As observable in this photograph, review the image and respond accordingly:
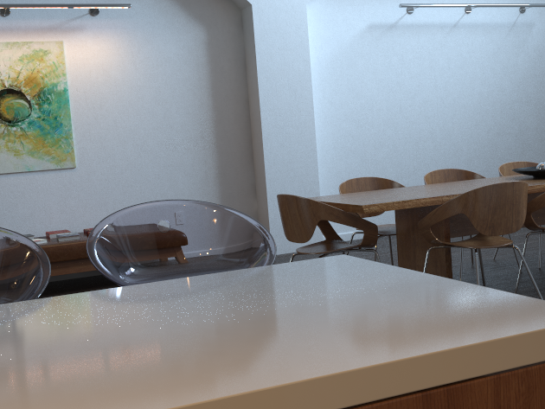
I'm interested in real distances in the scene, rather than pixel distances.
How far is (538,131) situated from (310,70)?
11.0 feet

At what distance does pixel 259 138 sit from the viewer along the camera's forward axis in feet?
25.9

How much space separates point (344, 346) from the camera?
1.14m

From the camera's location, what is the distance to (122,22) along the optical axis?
7.51m

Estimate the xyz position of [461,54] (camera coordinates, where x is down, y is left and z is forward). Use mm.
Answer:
(-1777, -2233, 9020)

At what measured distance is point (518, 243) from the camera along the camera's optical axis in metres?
7.41

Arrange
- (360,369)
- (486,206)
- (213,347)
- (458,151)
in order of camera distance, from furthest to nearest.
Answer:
(458,151)
(486,206)
(213,347)
(360,369)

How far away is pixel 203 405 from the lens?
95cm

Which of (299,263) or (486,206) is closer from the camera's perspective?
(299,263)

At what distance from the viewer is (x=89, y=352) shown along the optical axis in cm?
123

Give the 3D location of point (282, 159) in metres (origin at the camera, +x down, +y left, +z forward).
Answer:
(-0.46, -0.10, 7.89)

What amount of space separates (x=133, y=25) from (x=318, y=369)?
22.8 ft

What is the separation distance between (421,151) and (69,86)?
400 centimetres

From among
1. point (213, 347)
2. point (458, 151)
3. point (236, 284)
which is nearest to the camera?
point (213, 347)

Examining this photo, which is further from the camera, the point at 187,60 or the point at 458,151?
the point at 458,151

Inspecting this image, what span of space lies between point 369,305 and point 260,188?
21.7 ft

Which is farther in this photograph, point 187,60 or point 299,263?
point 187,60

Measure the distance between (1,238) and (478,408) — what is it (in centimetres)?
146

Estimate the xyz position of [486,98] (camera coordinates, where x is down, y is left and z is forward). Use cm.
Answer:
(-128, -258, 919)

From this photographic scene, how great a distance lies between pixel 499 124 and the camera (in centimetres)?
928

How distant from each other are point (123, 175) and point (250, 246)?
5.49m

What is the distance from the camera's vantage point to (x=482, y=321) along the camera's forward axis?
1224 mm

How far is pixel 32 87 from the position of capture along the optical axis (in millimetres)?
7212
